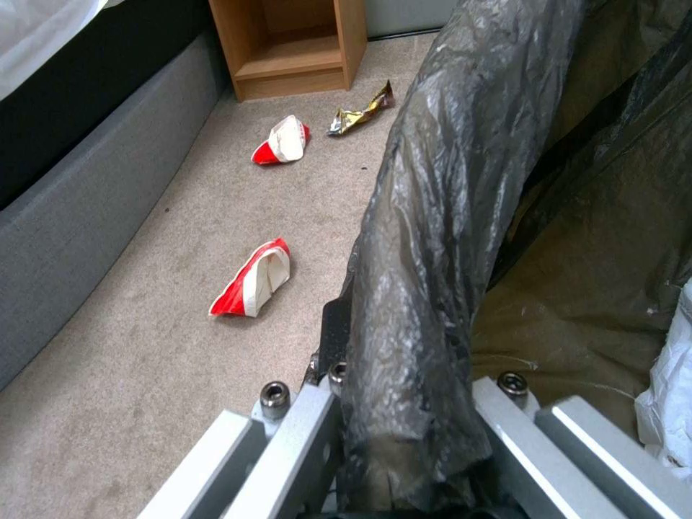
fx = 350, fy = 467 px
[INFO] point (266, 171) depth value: 84 centimeters
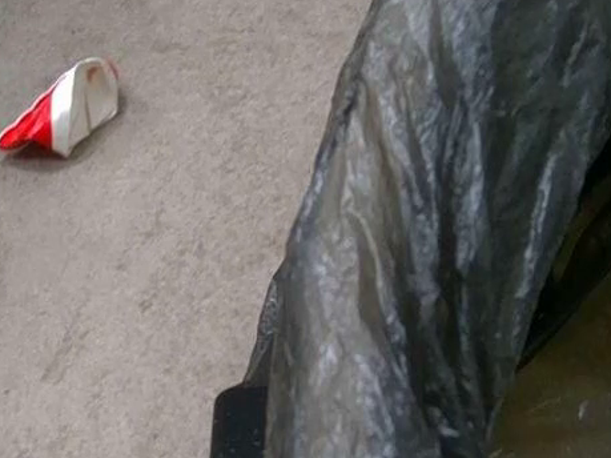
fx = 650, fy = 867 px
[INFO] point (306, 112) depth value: 80 centimeters
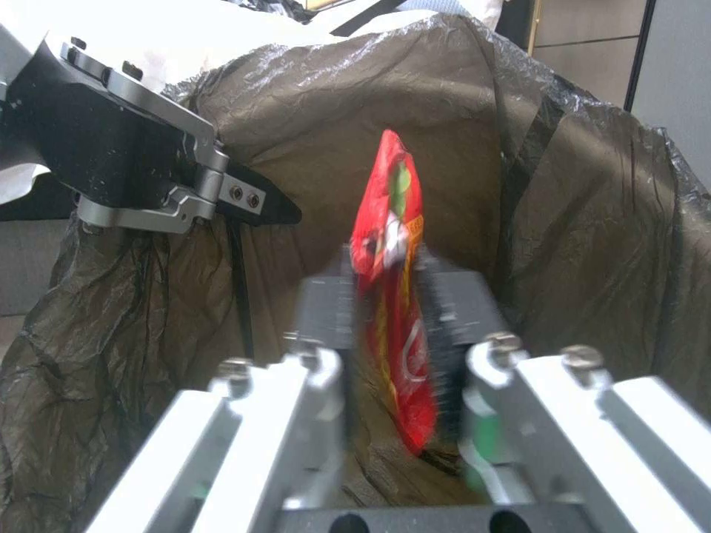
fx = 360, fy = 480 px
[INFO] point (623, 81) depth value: 96 centimeters
